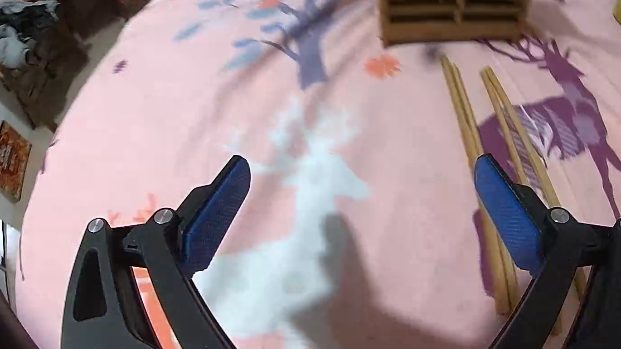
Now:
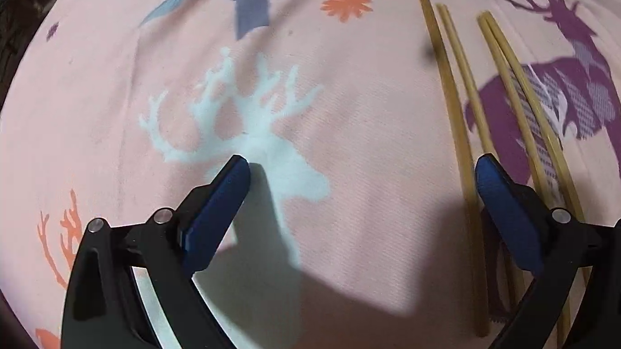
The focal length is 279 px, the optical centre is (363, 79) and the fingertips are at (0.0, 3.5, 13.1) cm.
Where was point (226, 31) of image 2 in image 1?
[293, 84]
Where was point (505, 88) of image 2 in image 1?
[499, 123]
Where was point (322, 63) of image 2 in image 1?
[365, 107]
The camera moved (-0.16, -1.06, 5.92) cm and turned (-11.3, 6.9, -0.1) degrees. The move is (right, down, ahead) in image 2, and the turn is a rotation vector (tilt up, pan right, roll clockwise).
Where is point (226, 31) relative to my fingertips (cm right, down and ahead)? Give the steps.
Match in image 1: (293, 84)
Lens distortion: too large to triangulate
Depth: about 15.0 cm
Right of the camera: about -8.1 cm
Down from the camera: about -2.8 cm
Offset = (right, down, depth) - fingertips = (-8.1, -2.8, 15.0) - (0.0, 3.5, 13.1) = (-8.1, -6.3, 1.9) cm
Is that point where the fingertips would close? no
